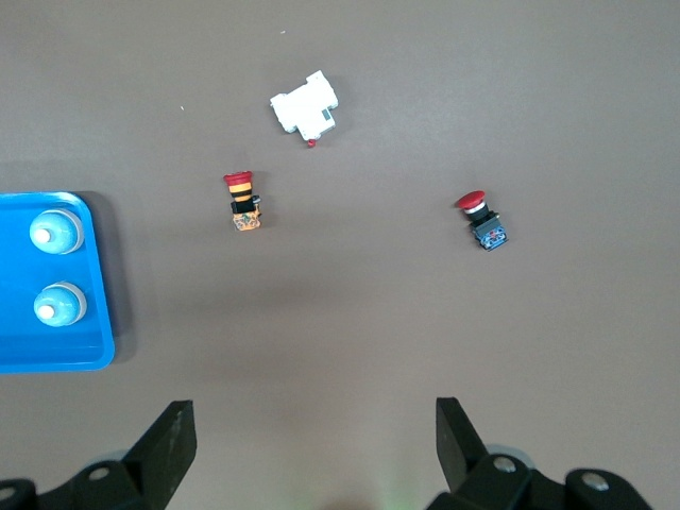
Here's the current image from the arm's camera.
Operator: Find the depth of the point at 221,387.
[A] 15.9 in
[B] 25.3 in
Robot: [B] 25.3 in
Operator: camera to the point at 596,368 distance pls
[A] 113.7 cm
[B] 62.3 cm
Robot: [B] 62.3 cm
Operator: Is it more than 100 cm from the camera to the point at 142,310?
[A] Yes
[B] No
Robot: [B] No
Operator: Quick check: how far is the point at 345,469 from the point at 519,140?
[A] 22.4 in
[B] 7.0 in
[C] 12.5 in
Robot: [A] 22.4 in
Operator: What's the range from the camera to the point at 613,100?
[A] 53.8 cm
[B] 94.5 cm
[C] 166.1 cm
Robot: [A] 53.8 cm
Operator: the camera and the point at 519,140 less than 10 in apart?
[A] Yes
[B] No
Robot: [B] No
